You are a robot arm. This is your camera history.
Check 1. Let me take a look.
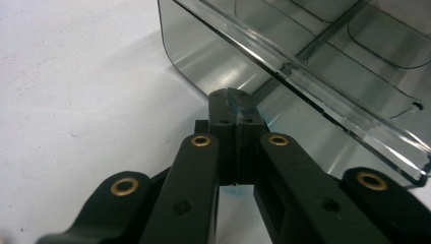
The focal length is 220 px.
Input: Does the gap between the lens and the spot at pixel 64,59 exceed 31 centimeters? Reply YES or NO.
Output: NO
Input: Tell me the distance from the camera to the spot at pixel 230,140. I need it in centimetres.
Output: 8.3 centimeters
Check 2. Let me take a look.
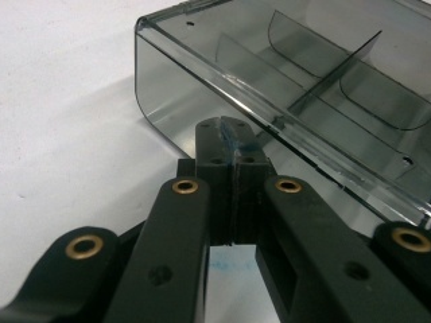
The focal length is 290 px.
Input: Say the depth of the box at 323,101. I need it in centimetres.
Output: 19.0 centimeters
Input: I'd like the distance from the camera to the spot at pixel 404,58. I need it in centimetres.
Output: 22.1 centimeters
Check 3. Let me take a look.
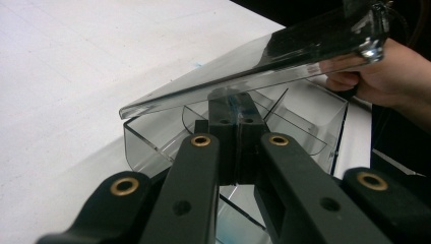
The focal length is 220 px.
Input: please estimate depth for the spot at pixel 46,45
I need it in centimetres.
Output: 23.5 centimeters
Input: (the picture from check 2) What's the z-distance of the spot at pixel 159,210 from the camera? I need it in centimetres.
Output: 6.6 centimeters
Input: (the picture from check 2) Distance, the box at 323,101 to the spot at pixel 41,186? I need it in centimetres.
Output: 16.6 centimeters
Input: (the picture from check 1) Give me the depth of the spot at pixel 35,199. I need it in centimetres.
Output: 9.0 centimeters
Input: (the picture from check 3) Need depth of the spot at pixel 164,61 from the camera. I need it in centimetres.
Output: 27.4 centimeters
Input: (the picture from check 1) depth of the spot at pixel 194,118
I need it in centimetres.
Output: 11.8 centimeters
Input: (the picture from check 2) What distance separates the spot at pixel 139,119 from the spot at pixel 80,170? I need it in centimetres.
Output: 4.0 centimeters
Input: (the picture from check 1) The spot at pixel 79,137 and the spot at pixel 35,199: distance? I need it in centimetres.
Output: 3.0 centimeters
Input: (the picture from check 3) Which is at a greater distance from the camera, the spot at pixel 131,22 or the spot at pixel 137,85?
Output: the spot at pixel 131,22
